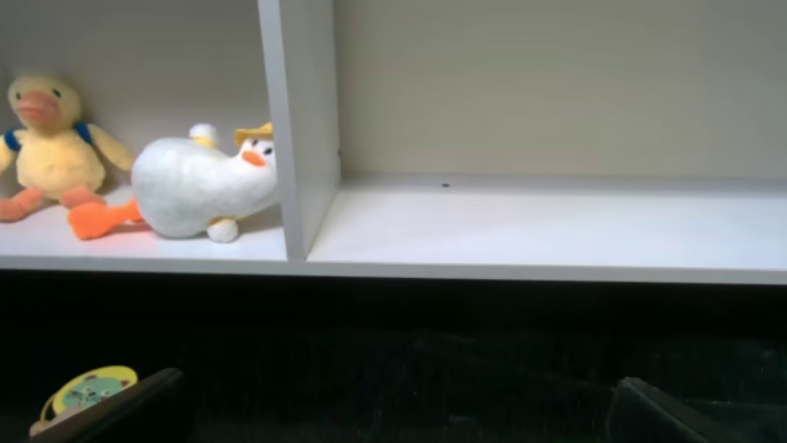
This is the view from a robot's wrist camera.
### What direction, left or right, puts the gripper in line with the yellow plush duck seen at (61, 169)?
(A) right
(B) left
(B) left

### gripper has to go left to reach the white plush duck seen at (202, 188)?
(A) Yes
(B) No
(A) Yes

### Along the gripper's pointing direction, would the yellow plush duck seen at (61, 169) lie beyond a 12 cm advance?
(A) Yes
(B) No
(A) Yes

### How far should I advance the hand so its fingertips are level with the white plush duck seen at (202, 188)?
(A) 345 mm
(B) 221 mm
(B) 221 mm

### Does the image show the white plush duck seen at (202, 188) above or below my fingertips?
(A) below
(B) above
(B) above

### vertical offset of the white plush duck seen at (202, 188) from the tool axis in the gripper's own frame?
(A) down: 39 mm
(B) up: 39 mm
(A) down: 39 mm

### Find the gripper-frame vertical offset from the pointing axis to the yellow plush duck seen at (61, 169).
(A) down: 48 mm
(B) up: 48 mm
(A) down: 48 mm

